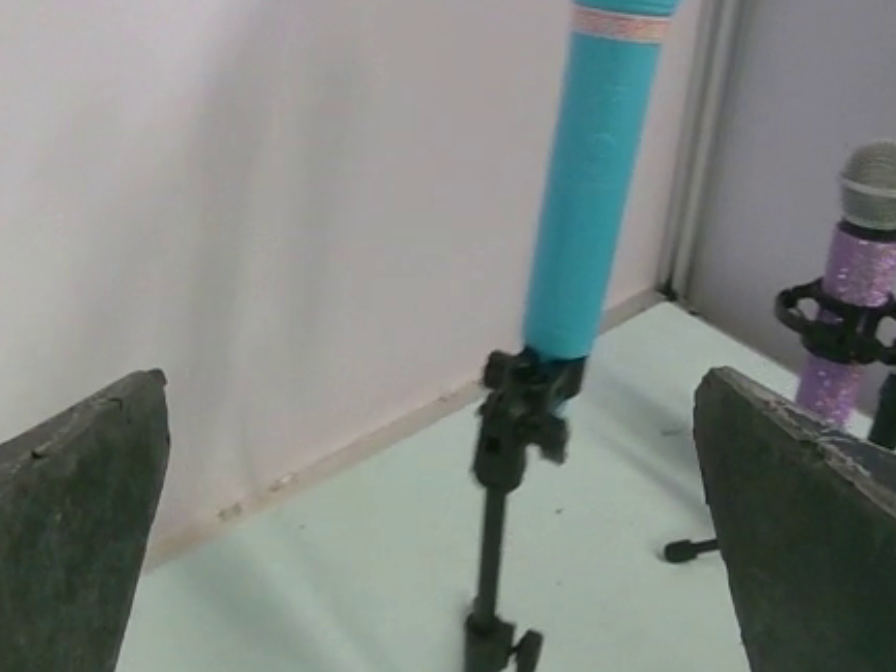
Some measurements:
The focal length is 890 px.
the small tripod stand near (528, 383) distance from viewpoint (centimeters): 35.6
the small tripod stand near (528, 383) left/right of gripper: right
